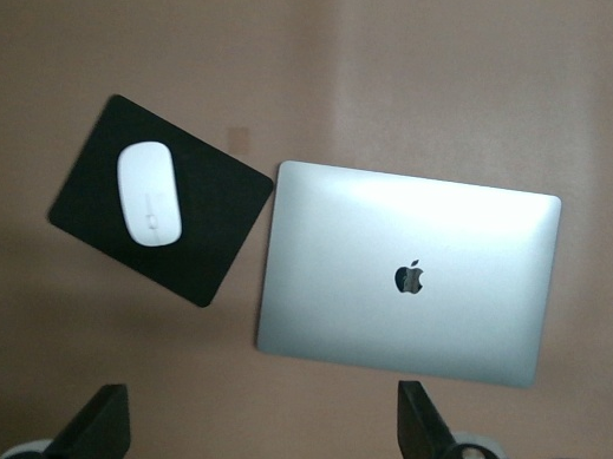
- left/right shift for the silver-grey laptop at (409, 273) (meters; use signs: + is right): +0.133
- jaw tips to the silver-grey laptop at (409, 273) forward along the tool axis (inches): 12.9
